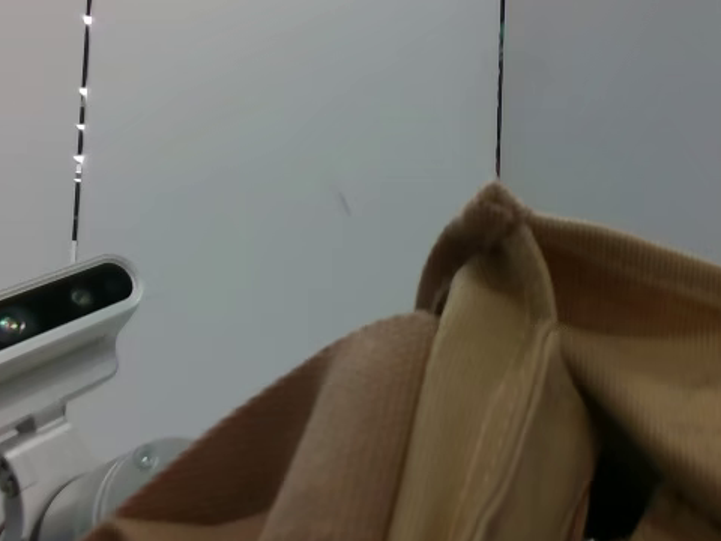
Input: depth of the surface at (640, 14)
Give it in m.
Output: roughly 0.786 m
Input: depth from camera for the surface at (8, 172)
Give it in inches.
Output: roughly 30.3 in
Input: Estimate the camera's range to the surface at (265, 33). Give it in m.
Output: roughly 0.843 m
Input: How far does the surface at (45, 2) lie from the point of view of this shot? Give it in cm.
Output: roughly 78.0 cm
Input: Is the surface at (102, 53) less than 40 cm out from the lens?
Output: no
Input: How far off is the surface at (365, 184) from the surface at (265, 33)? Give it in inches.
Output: roughly 6.6 in
